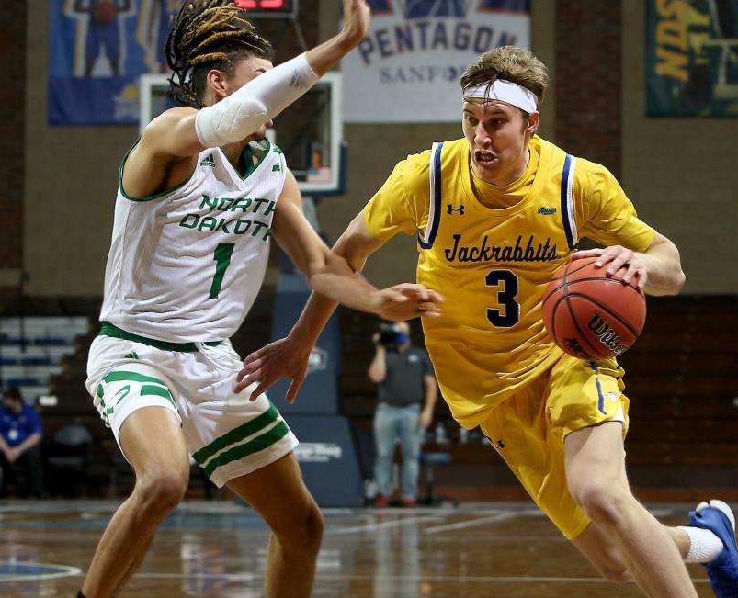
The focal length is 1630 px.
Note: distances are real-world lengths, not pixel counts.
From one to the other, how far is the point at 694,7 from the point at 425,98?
3.91 metres

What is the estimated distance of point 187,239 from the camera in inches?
194

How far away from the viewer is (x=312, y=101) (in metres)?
16.5

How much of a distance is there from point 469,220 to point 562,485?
33.2 inches

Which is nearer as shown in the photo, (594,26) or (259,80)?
(259,80)

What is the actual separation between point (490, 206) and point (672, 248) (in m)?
0.56

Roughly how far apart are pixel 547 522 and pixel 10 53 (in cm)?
1325

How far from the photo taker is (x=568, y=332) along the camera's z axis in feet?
14.9

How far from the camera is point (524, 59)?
494 centimetres

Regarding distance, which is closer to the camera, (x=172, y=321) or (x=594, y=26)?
(x=172, y=321)

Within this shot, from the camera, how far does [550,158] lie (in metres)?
4.98

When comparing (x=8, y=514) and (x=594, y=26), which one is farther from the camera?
(x=594, y=26)

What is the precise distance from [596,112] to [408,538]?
11991mm

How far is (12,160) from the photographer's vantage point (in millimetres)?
24093

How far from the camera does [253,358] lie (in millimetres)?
4897

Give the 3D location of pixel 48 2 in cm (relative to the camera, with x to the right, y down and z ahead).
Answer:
(-467, -431, 2401)

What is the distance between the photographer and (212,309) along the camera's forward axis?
4.96m

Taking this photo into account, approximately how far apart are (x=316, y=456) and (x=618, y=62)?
31.6 ft

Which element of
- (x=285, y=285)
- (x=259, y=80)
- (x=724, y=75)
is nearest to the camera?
(x=259, y=80)

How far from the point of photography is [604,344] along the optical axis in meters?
4.56

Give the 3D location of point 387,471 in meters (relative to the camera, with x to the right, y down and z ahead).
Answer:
(0.19, 1.78, 16.79)

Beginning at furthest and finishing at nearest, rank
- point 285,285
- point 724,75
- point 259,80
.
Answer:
point 724,75
point 285,285
point 259,80

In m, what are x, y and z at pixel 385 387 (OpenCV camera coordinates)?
(0.16, 0.87, 16.13)
